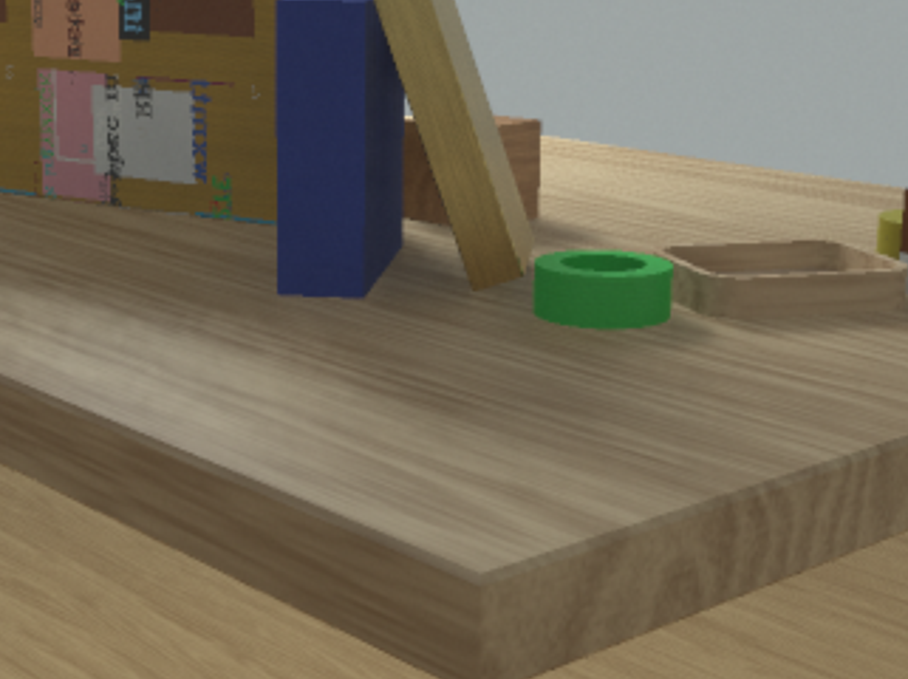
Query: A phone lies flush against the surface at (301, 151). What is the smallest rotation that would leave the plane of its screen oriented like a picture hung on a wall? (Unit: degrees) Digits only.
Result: 0
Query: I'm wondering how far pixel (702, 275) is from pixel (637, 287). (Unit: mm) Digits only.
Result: 35
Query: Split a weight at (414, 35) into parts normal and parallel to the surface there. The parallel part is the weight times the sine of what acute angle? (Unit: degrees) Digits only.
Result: 90
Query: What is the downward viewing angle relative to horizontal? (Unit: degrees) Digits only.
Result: 14
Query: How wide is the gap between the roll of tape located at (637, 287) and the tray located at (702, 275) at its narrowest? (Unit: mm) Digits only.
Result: 9
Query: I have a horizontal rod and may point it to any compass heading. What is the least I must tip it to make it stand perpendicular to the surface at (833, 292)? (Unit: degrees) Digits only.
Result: 0
